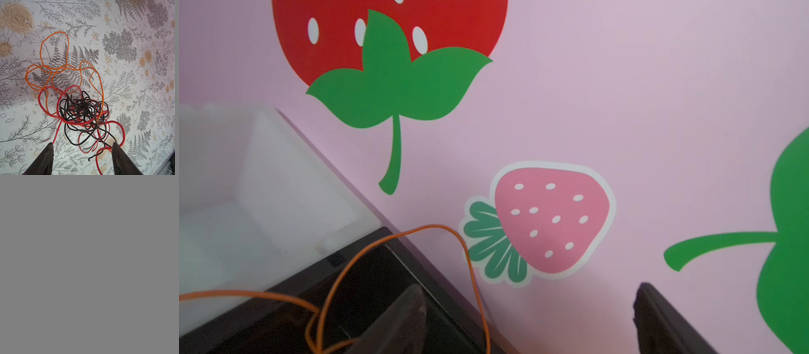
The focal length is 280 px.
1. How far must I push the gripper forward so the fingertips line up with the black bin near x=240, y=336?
Approximately 5 mm.
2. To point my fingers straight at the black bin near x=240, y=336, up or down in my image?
Head down to aim at the black bin near x=240, y=336.
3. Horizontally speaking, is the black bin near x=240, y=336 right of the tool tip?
No.
